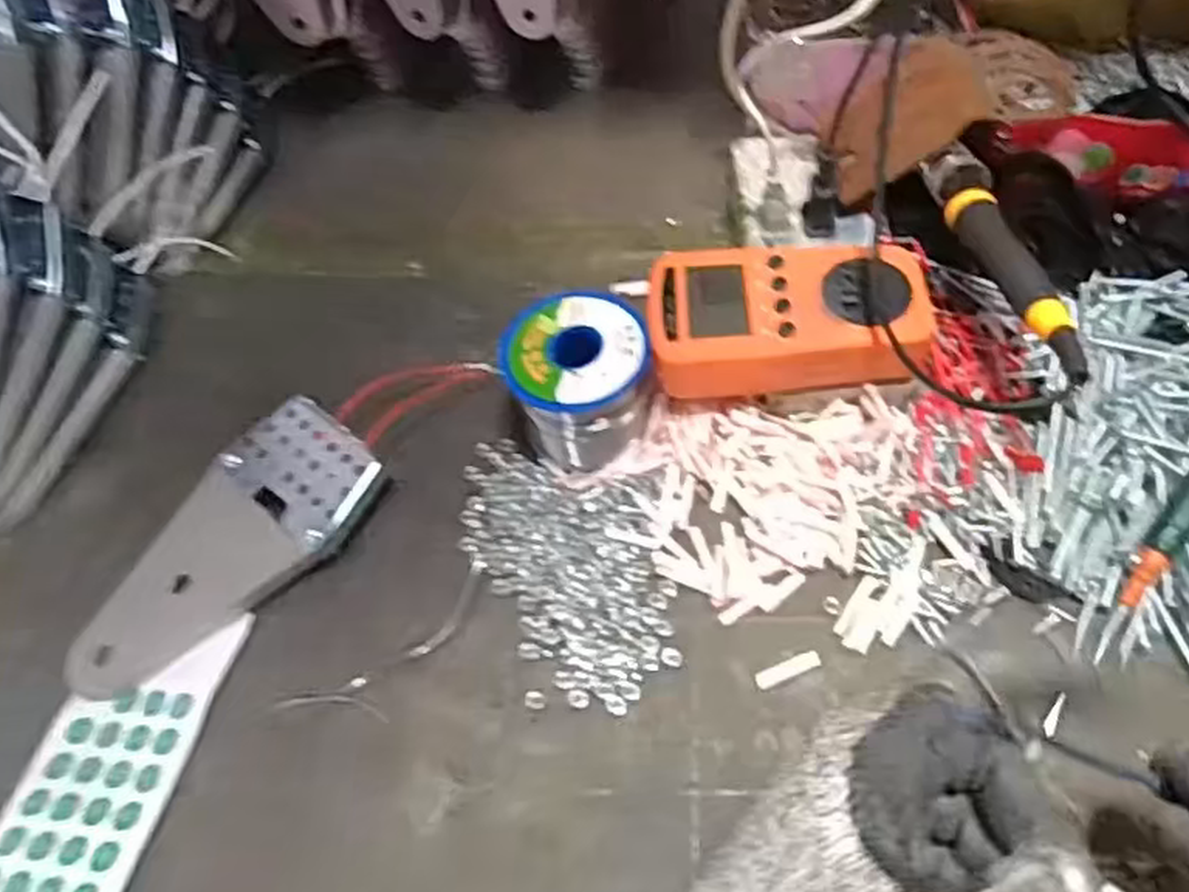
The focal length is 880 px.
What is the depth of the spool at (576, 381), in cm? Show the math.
Endpoints: (576, 290), (576, 473)
Physical span ≈ 8.6 cm
Span in pixels = 473 - 290 = 183 px
Distance = focal length * physical span / span in pixels = 880 * 8.6 / 183 = 41.4 cm
